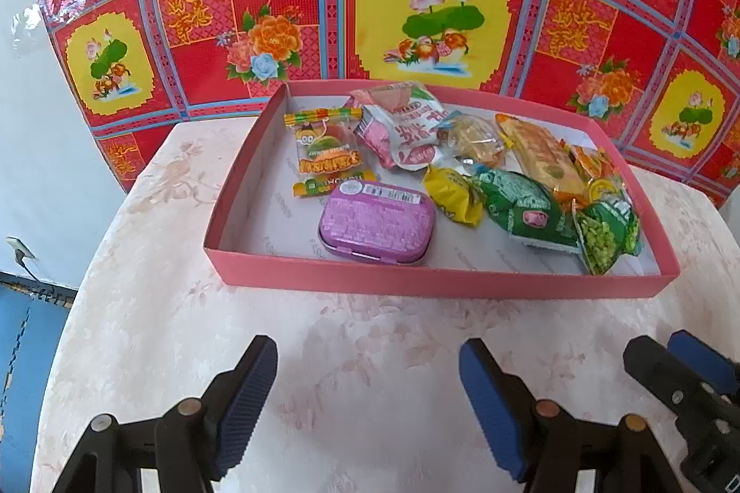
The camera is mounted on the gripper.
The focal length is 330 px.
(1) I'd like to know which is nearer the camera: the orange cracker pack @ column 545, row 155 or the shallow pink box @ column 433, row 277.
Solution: the shallow pink box
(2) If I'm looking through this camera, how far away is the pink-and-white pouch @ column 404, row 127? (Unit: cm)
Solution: 18.4 cm
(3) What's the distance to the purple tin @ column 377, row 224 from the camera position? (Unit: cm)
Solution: 16.2 cm
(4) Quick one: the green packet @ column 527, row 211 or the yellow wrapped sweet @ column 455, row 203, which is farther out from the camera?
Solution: the yellow wrapped sweet
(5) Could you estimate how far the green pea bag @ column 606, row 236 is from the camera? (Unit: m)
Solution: 0.153 m
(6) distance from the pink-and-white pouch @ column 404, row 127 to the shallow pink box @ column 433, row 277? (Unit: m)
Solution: 0.097 m
